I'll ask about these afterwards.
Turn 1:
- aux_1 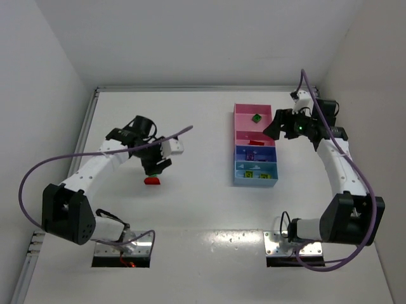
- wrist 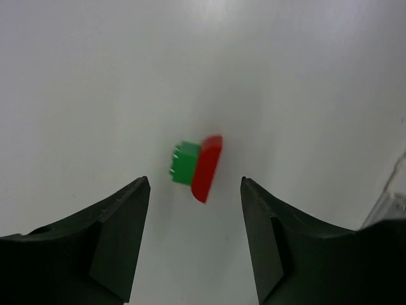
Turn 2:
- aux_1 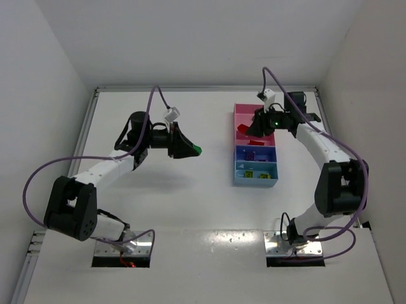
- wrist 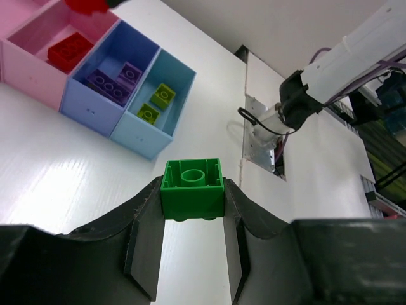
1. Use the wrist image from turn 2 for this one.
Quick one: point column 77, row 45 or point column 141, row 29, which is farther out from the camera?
Point column 141, row 29
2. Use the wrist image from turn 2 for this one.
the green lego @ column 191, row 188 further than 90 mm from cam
Yes
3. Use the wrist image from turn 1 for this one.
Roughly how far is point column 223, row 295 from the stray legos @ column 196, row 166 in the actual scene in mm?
215 mm
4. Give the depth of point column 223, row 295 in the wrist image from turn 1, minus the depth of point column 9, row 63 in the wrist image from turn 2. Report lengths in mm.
51 mm
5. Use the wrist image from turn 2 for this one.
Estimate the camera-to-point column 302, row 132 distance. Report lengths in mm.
730 mm
